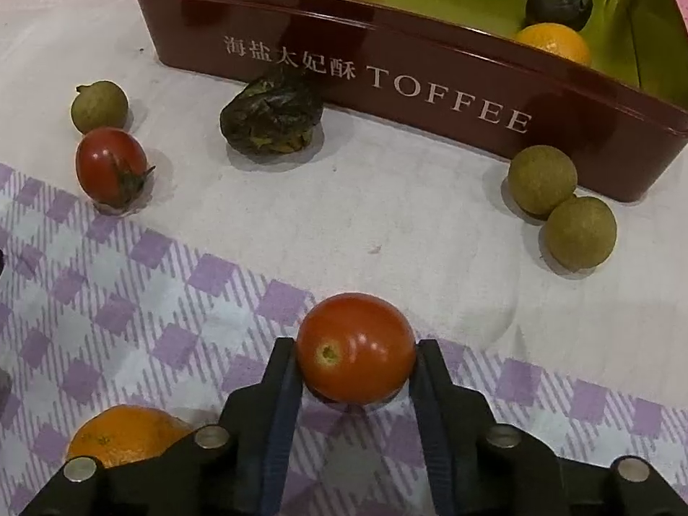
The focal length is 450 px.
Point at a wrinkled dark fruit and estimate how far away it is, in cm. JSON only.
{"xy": [276, 115], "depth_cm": 13.9}
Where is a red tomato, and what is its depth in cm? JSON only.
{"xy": [356, 343], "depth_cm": 10.2}
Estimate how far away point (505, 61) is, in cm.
12.6
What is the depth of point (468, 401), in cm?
9.0
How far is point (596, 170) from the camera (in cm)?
14.7
